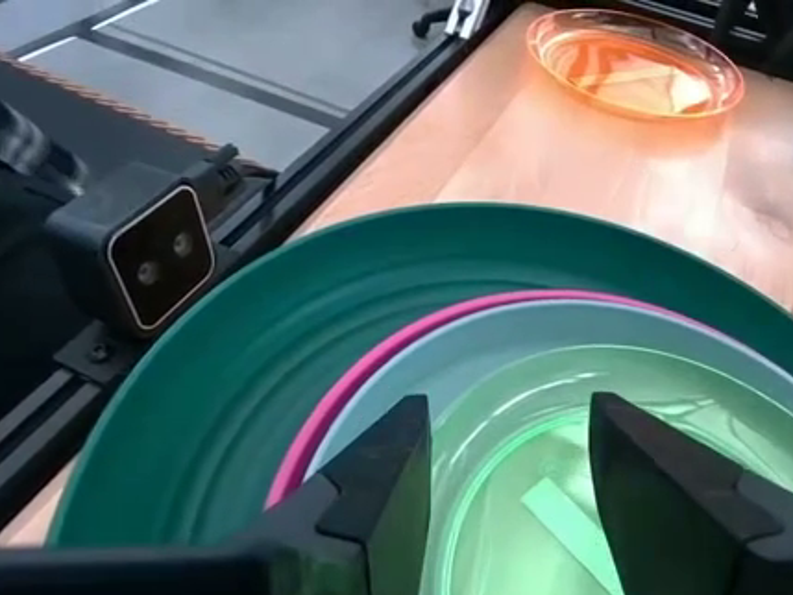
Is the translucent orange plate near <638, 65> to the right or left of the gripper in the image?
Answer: right
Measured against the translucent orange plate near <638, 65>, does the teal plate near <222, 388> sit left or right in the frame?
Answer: left
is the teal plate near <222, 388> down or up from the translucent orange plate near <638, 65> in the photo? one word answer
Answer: down
